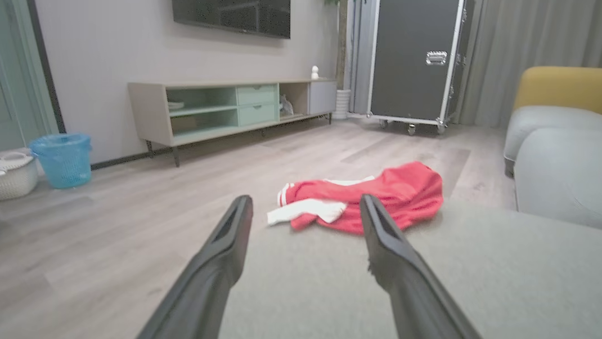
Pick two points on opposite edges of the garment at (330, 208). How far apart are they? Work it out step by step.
Physical size ≈ 27.3 cm
Opposite edges: (268, 219), (442, 189)
Size in the image = √((442 − 268)² + (219 − 189)²) = 177 px
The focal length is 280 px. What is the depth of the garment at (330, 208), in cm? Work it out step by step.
Depth = focal length × physical size ÷ size in the image = 280 × 27.3 ÷ 177 = 43.2 cm
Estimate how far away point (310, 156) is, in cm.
199.3
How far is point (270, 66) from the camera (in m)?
2.66
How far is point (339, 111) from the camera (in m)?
3.39
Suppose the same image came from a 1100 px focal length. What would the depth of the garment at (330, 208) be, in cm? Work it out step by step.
Depth = focal length × physical size ÷ size in the image = 1100 × 27.3 ÷ 177 = 169.7 cm
